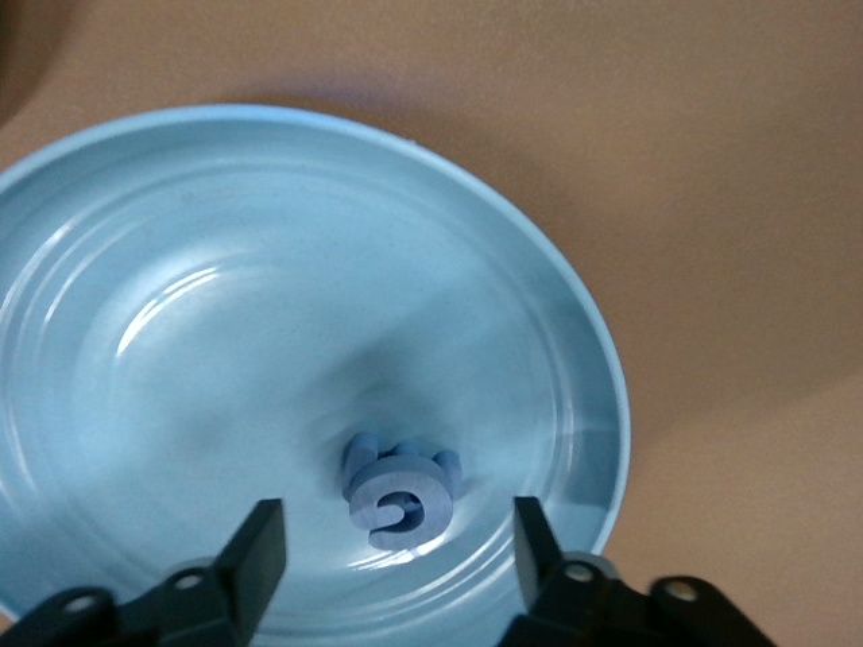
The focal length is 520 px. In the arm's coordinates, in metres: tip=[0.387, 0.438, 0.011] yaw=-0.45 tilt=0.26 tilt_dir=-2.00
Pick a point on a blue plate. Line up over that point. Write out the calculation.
Blue plate: pixel (240, 286)
Where the gripper would land: (400, 515)
Offset right in the image: about -0.043 m
Offset up in the image: about 0.073 m
Image right, in the arm's axes = (cos(yaw), sin(yaw)) = (cos(-0.45), sin(-0.45)) = (0.900, -0.435)
Image up, in the arm's axes = (-sin(yaw), cos(yaw)) = (0.435, 0.900)
Move = offset right * image right + offset up * image up = -0.043 * (0.900, -0.435) + 0.073 * (0.435, 0.900) = (-0.007, 0.084) m
Goal = tip + move = (0.387, 0.438) + (-0.007, 0.084) = (0.380, 0.522) m
Length of the move = sqrt((-0.007)^2 + 0.084^2) = 0.084 m
Lined up already (within 0.02 m)? 0.084 >= 0.02, so no
